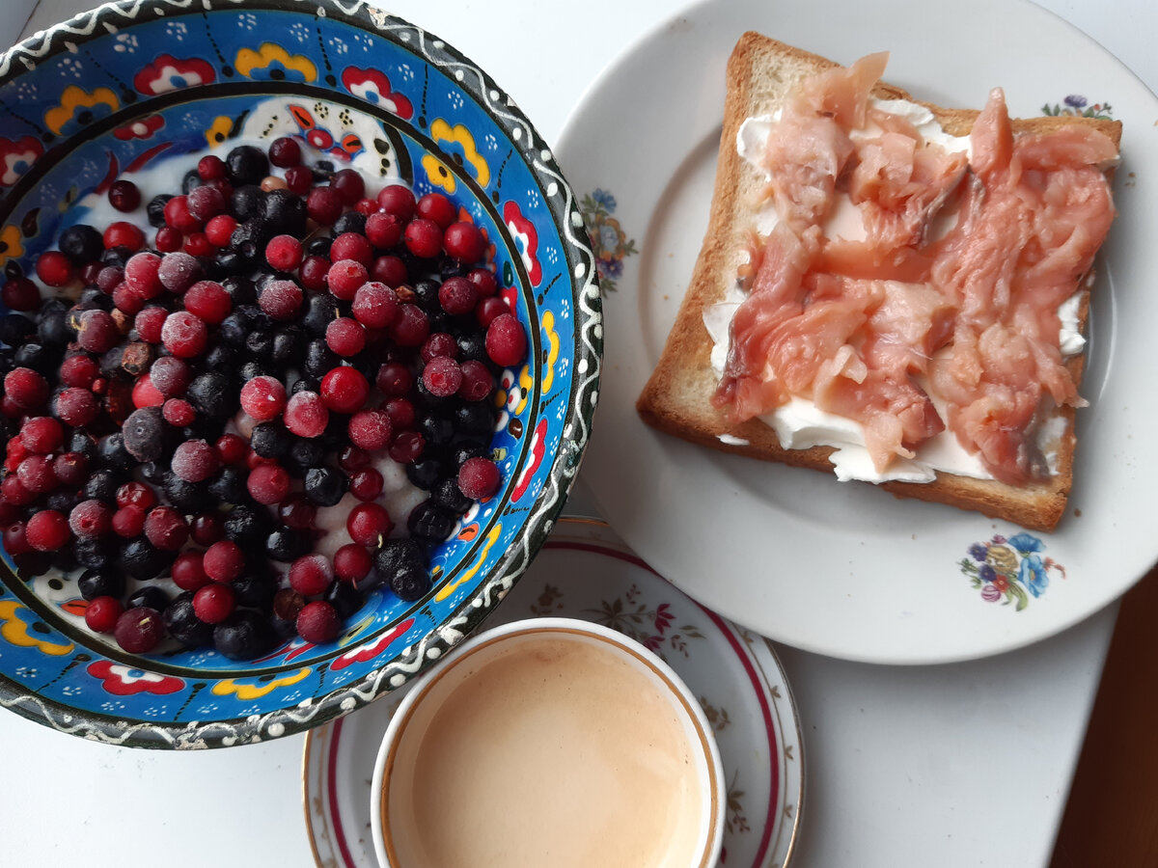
viewer distance to the toast slice at <724, 258>: 23.7 centimeters
